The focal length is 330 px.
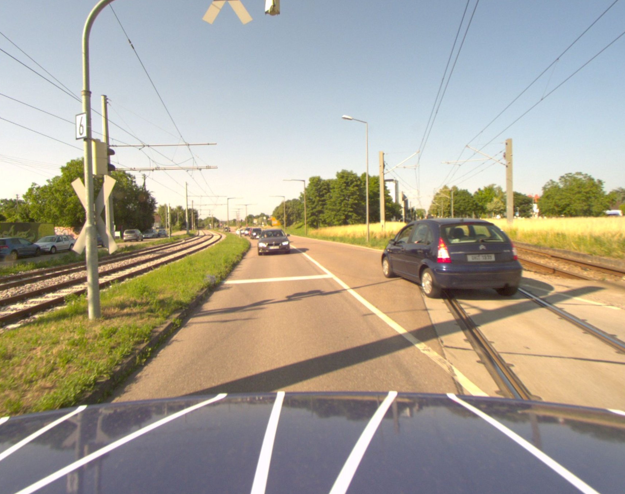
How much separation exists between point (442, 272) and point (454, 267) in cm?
43

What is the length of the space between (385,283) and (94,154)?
715 centimetres

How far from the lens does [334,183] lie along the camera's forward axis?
58.4 meters

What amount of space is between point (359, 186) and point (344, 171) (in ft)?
12.4

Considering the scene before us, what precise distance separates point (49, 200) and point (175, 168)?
36.5 meters

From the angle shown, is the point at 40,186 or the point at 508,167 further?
the point at 40,186

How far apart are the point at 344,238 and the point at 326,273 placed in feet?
64.5

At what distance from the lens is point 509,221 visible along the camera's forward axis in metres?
25.8

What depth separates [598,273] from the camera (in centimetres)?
1093

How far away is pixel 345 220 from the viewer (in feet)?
192

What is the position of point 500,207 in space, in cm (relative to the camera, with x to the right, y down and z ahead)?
(3753, -819, 7042)

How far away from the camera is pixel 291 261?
1534 cm

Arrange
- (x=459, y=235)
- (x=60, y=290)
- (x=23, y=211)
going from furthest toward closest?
(x=23, y=211)
(x=60, y=290)
(x=459, y=235)

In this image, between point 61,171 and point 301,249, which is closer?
point 301,249

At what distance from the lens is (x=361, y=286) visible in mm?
8824

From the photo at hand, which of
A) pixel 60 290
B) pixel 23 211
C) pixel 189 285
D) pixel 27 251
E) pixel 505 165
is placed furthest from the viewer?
pixel 23 211

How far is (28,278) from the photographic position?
12365mm

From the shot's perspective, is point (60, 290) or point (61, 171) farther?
point (61, 171)

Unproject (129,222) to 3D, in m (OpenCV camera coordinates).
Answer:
(-33.46, -4.38, 57.24)

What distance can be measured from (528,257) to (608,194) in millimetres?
93619

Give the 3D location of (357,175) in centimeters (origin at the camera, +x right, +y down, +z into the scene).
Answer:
(765, -1254, 5848)

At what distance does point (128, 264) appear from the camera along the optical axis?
16137 mm

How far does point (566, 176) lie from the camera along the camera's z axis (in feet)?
277
